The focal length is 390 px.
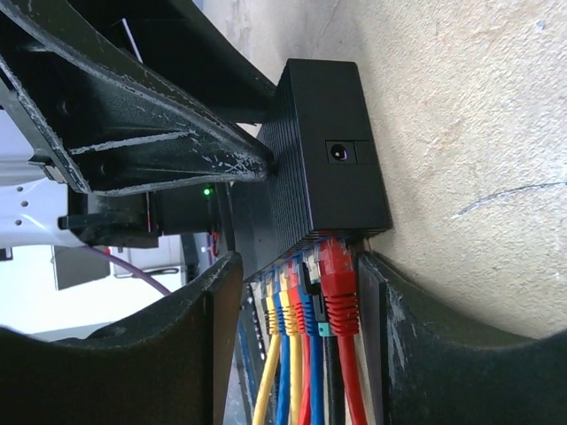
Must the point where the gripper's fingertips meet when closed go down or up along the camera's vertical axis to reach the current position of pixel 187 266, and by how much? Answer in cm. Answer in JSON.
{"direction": "down", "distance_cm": 7.4}

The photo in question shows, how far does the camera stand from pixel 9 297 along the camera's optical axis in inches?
63.40

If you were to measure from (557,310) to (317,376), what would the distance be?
102mm

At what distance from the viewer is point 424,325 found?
75 mm

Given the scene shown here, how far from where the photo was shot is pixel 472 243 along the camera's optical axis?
0.10 m

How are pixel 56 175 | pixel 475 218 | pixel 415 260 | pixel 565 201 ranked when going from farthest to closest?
pixel 56 175, pixel 415 260, pixel 475 218, pixel 565 201

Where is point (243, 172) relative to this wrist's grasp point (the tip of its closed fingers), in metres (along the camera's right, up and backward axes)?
(-0.022, 0.045, -0.010)

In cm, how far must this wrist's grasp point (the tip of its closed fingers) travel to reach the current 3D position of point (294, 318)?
3.7

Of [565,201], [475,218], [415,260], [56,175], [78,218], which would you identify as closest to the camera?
[565,201]

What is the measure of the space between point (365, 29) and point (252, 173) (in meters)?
0.07

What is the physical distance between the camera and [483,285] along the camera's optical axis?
0.312 ft

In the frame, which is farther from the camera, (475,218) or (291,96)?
(291,96)

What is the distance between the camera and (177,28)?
17.7 cm

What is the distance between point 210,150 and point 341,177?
0.181ft

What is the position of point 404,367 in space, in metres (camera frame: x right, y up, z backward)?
(0.026, -0.033, -0.079)

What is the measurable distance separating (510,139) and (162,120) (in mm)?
118

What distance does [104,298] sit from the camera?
169.3cm

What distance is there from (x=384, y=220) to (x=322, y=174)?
0.03 m

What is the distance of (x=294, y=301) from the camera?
0.17 meters

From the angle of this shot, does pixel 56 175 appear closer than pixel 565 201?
No

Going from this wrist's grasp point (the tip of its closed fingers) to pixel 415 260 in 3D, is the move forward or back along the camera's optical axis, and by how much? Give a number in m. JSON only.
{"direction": "back", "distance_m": 0.026}

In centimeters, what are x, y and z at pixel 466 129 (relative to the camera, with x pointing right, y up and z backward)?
(4.8, 2.2, -9.7)

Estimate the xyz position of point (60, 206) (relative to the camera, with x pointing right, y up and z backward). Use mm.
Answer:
(-212, 5, -376)

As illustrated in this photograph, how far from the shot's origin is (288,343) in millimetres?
192

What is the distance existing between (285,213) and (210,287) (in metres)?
0.06

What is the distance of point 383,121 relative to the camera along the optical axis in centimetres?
13.4
